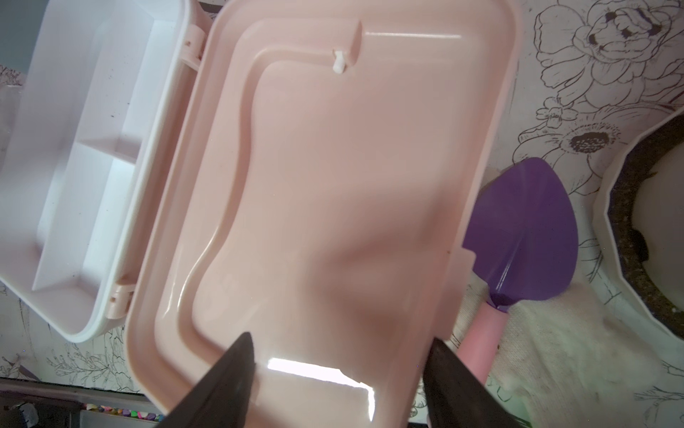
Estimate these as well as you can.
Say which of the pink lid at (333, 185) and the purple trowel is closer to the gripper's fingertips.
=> pink lid
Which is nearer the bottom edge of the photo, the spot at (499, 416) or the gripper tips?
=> the spot at (499, 416)
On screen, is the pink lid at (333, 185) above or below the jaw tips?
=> above
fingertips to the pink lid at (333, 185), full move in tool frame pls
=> left by 0.2 cm; up by 4.5 cm; forward by 4.8 cm
